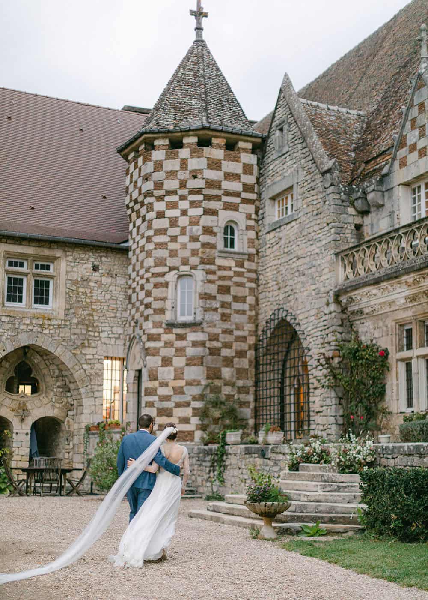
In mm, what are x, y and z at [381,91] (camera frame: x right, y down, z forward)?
(3567, -4430, 16672)

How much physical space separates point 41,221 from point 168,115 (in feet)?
12.7

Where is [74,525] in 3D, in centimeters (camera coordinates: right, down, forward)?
(-188, 305, 1062)

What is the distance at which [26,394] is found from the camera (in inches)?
714

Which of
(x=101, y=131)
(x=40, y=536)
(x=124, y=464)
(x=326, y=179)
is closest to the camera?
(x=124, y=464)

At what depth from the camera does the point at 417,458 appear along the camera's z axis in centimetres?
941

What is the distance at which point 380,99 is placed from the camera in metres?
16.5

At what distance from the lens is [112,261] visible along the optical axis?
1855 centimetres

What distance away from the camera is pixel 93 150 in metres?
21.1

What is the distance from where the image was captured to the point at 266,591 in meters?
6.28

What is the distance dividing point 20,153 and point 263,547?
1415 centimetres

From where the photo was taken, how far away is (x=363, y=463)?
1084cm

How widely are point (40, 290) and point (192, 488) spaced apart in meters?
5.89

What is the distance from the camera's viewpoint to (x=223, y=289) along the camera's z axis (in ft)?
54.4

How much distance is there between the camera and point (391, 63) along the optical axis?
17156 mm

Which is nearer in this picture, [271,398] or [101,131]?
[271,398]

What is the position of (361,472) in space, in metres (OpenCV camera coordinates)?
(1.72, 2.01, 9.12)

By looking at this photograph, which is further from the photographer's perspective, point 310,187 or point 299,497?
point 310,187

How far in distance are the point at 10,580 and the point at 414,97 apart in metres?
10.4

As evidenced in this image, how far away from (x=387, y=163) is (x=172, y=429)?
8.04 m

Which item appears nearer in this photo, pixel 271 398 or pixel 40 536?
pixel 40 536

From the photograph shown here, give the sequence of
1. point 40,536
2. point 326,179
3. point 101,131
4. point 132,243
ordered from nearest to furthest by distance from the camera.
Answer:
point 40,536 < point 326,179 < point 132,243 < point 101,131

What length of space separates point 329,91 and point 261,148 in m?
3.35
